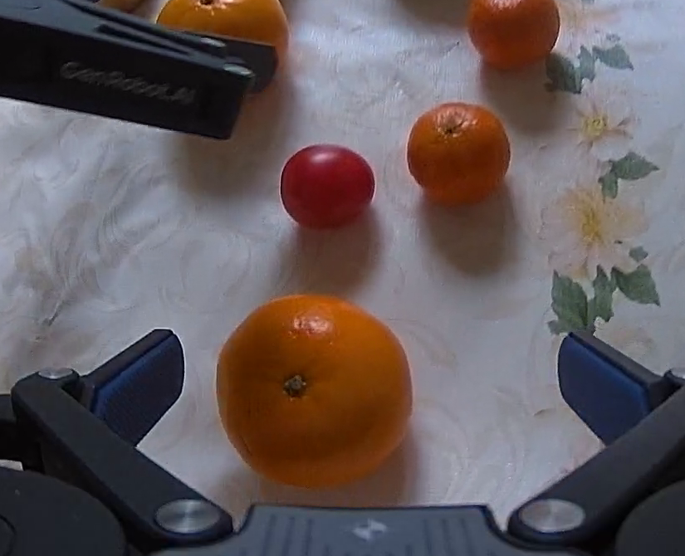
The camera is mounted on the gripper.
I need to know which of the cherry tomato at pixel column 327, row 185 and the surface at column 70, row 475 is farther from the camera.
cherry tomato at pixel column 327, row 185
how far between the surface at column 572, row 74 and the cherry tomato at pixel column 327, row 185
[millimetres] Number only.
108
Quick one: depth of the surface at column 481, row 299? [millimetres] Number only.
201
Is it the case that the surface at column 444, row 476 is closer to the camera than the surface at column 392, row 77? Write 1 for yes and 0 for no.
1
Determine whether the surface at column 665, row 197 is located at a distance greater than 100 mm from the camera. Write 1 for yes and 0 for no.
1
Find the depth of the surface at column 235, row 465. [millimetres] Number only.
199
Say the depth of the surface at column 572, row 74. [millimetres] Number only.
222
